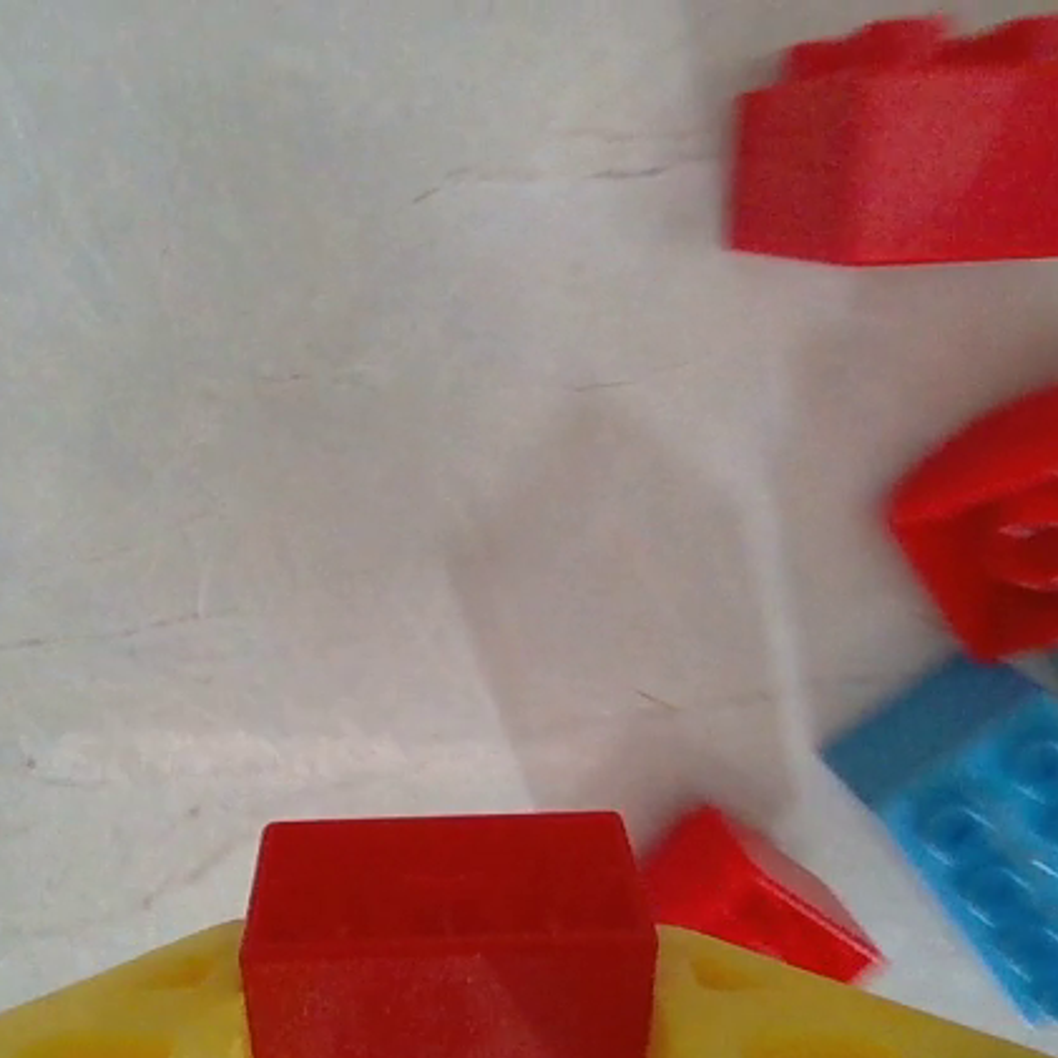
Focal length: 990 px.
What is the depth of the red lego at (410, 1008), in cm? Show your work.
Real size ≈ 3.0 cm
Opposite edges: (247, 1008), (652, 1008)
Size in the image = 652 - 247 = 405 px
Distance = focal length × real size / size in the image = 990 × 3.0 / 405 = 7.3 cm
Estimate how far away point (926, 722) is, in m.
0.16
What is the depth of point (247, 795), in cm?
15.3
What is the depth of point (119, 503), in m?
0.13
